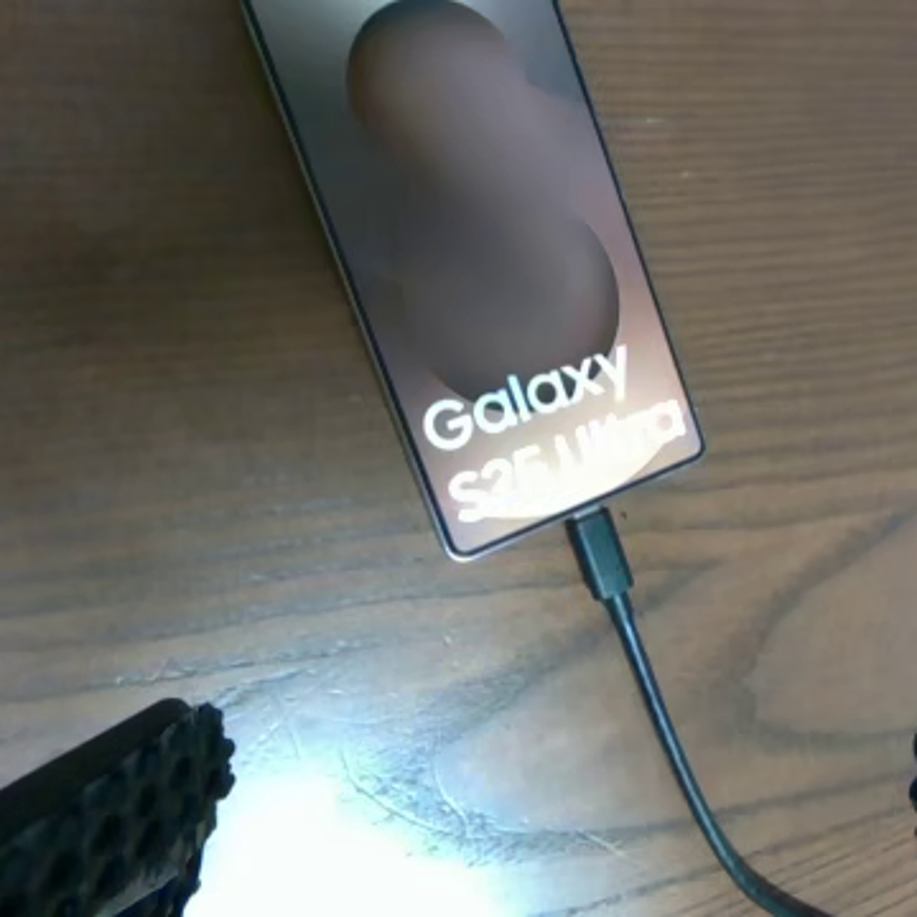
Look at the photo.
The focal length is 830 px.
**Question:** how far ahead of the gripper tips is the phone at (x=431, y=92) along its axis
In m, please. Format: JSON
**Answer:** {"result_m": 0.151}

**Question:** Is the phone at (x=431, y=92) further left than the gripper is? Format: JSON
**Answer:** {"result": true}

